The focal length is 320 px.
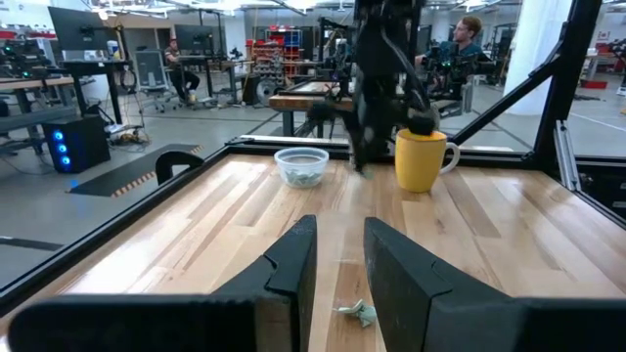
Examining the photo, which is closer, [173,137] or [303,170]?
[303,170]

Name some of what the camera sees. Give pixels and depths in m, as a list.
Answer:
- packet (357, 313): 0.311 m

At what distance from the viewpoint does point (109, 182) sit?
2.773 metres

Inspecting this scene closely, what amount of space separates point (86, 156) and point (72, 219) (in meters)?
1.129

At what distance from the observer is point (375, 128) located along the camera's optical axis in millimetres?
439

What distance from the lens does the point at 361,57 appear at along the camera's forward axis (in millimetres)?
368

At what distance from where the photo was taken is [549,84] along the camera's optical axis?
678 millimetres

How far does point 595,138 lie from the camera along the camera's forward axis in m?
3.013

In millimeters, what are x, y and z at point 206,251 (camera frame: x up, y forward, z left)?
(-95, 412, 141)

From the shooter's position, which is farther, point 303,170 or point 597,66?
point 597,66

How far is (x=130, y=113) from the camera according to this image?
445.1cm

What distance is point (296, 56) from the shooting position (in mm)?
4011

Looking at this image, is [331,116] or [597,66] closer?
[331,116]

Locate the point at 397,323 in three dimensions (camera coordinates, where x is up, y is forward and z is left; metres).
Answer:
(-0.034, 0.074, -0.019)

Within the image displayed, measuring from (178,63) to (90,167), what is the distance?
6.800ft

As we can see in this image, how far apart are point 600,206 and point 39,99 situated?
13.910ft

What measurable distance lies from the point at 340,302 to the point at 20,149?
437.8cm

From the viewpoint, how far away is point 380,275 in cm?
8.5
